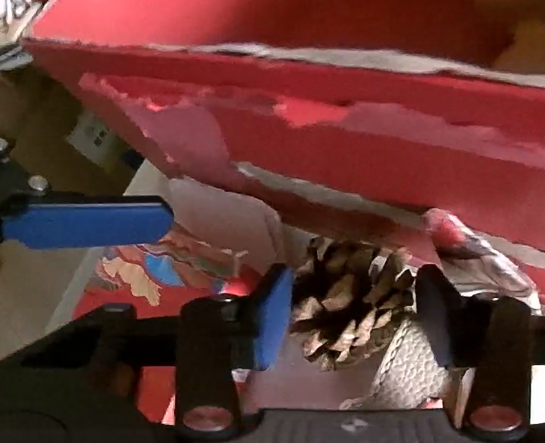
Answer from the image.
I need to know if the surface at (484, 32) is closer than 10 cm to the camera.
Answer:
No
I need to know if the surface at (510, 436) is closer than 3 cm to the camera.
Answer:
No
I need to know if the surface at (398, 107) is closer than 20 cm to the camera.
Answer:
Yes
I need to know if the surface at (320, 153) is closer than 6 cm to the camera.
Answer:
No
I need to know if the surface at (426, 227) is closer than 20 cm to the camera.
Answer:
Yes
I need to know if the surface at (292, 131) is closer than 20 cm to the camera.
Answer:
Yes
